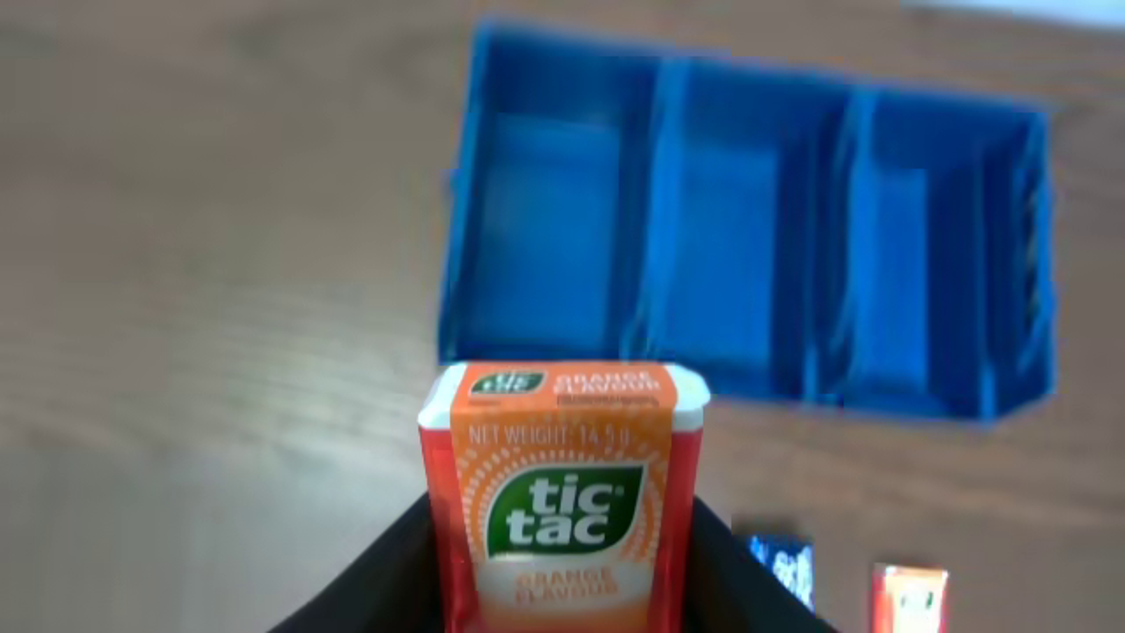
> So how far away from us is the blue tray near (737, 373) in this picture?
Roughly 0.328 m.
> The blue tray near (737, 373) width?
I'd say 0.169 m.
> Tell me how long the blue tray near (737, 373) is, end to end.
Probably 0.294 m.
